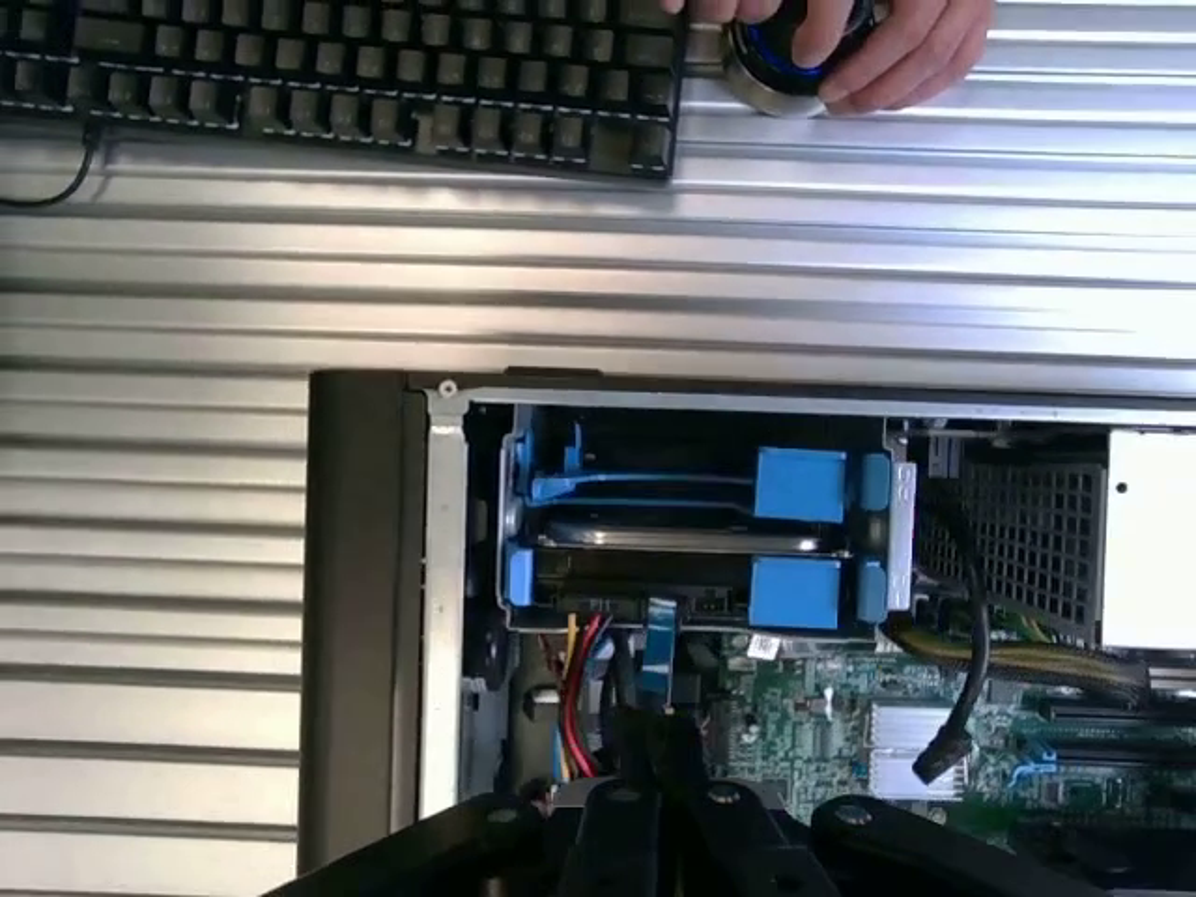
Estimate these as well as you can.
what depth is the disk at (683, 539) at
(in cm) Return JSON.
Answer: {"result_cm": 23}
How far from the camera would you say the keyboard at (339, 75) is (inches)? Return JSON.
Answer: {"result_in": 13}
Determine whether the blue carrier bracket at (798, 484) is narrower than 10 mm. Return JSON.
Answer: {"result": false}
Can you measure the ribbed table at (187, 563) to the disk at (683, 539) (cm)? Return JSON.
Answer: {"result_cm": 29}
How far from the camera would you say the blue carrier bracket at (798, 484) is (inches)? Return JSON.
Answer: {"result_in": 9}
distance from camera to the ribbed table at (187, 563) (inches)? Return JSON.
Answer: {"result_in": 15}
